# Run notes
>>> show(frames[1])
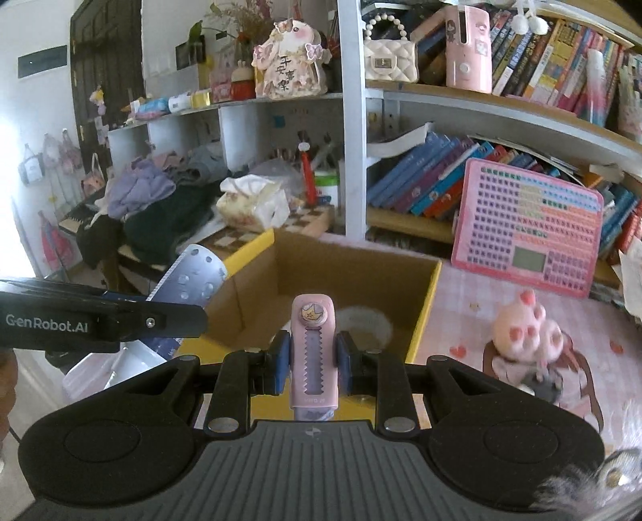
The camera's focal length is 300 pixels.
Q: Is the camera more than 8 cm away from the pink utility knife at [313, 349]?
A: yes
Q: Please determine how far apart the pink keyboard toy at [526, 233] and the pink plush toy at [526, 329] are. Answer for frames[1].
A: The pink keyboard toy at [526, 233] and the pink plush toy at [526, 329] are 25.5 cm apart.
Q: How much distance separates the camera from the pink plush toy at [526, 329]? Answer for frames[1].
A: The camera's distance to the pink plush toy at [526, 329] comes out to 29.7 cm.
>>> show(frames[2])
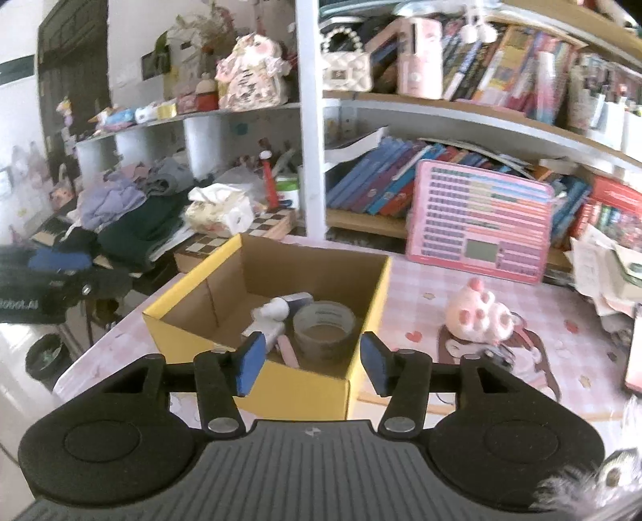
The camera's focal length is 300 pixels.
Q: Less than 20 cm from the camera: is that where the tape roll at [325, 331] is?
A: no
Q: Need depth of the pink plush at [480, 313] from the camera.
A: The depth of the pink plush at [480, 313] is 36.9 cm.
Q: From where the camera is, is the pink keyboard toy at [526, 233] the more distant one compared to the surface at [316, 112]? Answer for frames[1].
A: no
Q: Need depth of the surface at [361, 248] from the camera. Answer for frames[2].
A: The surface at [361, 248] has a depth from the camera of 66.2 cm.
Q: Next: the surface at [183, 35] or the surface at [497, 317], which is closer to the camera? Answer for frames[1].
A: Between the surface at [497, 317] and the surface at [183, 35], the nearer to the camera turns out to be the surface at [497, 317].
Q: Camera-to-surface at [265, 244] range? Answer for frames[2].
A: The surface at [265, 244] is at a depth of 45.6 cm.
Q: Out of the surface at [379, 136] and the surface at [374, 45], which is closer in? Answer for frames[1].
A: Comparing the surface at [379, 136] with the surface at [374, 45], the nearer to the camera is the surface at [374, 45].
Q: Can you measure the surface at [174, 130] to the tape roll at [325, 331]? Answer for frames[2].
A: The Euclidean distance from the surface at [174, 130] to the tape roll at [325, 331] measures 108.0 cm.
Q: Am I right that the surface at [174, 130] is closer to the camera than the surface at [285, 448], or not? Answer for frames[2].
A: no
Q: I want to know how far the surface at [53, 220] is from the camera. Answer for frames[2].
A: The surface at [53, 220] is at a depth of 89.9 cm.
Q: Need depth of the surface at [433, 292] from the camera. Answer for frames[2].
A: Measured from the camera, the surface at [433, 292] is 51.6 cm away.
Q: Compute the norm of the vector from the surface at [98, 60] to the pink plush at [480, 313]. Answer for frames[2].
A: A straight line from the surface at [98, 60] to the pink plush at [480, 313] would be 191.3 cm long.
